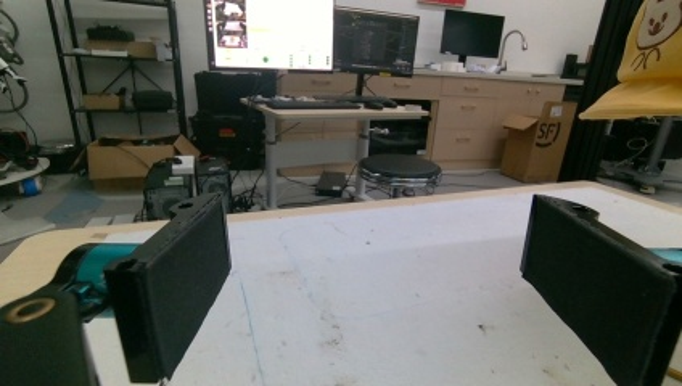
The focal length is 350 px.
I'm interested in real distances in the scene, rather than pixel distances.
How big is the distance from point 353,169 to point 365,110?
1.19 m

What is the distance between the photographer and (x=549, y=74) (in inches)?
132.45

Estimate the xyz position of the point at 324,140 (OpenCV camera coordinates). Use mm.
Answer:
(-101, -306, 2039)

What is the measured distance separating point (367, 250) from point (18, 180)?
8.191 feet

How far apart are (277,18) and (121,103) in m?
1.61

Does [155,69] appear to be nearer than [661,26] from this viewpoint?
No

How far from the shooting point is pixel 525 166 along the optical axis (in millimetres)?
2899

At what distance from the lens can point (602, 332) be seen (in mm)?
70

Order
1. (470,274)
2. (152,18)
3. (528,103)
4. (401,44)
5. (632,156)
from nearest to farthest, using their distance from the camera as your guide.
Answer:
1. (470,274)
2. (401,44)
3. (152,18)
4. (528,103)
5. (632,156)

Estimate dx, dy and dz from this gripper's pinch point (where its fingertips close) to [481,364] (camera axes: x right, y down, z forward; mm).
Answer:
(87, 110, 125)

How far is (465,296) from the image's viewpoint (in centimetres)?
31.1

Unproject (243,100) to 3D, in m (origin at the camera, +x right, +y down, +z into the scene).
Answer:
(-0.499, -0.473, 1.780)

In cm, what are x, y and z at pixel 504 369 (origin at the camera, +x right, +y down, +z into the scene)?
(11.1, 12.0, 23.6)

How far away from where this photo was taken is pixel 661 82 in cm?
21.7

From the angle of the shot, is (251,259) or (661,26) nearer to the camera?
(661,26)

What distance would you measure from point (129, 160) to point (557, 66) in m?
3.80

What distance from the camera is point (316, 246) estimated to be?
38.5 centimetres

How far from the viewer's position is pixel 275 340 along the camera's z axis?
25.1 centimetres

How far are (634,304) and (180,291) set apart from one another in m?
0.09

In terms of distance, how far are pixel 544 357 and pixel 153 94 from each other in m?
2.96

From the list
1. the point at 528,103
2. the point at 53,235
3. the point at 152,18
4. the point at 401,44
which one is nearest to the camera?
the point at 53,235

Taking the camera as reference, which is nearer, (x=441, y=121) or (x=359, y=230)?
(x=359, y=230)

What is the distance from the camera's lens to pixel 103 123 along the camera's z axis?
2.72m

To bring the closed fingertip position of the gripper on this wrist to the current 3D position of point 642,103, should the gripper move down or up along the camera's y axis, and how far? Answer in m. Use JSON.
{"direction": "up", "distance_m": 0.063}

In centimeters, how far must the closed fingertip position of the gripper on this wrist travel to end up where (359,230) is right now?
31.7

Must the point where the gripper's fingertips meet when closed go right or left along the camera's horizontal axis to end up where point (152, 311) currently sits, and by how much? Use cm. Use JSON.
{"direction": "left", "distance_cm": 4.3}

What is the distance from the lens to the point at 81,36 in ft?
8.39
